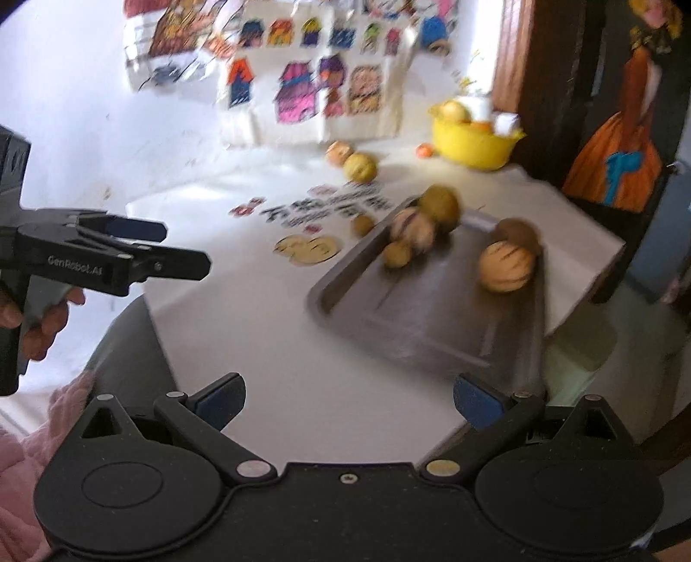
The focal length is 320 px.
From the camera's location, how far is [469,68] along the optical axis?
581 millimetres

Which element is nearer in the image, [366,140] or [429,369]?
[429,369]

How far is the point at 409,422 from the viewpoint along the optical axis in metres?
0.215

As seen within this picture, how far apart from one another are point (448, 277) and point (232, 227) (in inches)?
10.38

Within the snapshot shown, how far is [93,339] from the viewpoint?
19.08 inches

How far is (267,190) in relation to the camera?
45.7 cm

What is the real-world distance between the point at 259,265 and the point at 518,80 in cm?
69.1

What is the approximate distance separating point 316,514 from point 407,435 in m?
0.181

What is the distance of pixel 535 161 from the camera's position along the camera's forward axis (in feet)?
2.489

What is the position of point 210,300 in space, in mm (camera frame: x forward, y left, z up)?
(287, 130, -2)

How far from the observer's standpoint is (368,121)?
0.576 m

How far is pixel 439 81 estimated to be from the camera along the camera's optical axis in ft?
1.959

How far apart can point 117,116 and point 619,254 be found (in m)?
0.886

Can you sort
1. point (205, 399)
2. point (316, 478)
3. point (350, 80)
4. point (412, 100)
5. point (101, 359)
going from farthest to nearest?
point (412, 100) → point (350, 80) → point (101, 359) → point (205, 399) → point (316, 478)

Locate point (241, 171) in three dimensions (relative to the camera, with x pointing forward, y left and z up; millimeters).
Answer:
(502, 182, 216)

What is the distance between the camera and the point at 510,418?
0.248ft

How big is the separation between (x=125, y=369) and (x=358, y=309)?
21.5 centimetres

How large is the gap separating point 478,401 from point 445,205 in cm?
31.8

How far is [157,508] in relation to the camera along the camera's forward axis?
0.039 meters

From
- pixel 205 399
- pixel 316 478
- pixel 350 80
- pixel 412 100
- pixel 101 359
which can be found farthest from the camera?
pixel 412 100

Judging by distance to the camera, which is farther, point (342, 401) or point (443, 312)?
point (443, 312)

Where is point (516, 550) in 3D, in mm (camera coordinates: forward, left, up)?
(32, -25, -38)

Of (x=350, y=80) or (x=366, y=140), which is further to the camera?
(x=366, y=140)
